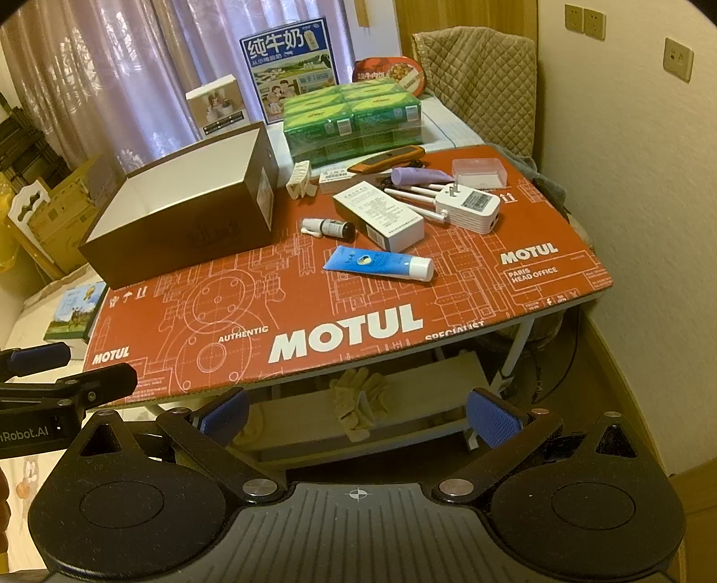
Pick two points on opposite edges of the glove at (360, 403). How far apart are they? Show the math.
Real span ≈ 11.6 cm
Edges: (334, 411), (385, 397)
Span in the image = √((385 - 334)² + (411 - 397)²) = 53 px
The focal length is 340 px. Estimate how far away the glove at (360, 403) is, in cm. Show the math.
Depth = focal length · real span / span in the image = 340 · 11.6 / 53 = 74.4 cm
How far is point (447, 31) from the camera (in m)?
0.697
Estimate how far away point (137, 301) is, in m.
0.481
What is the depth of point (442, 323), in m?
0.364
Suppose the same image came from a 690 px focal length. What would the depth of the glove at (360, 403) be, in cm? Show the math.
Depth = focal length · real span / span in the image = 690 · 11.6 / 53 = 151.0 cm
